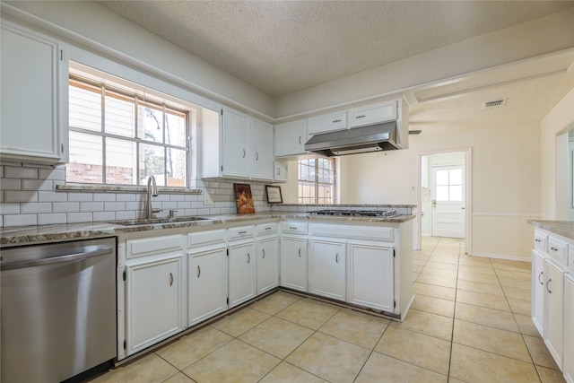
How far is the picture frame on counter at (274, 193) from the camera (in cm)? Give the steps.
Endpoints: (273, 185), (273, 203)
Actual size ~ 28.7 cm
Apparent size = 203 - 185 = 18 px
Focal length ~ 250 px
Distance from the camera = focal length * actual size / apparent size = 250 * 28.7 / 18 = 398.6 cm
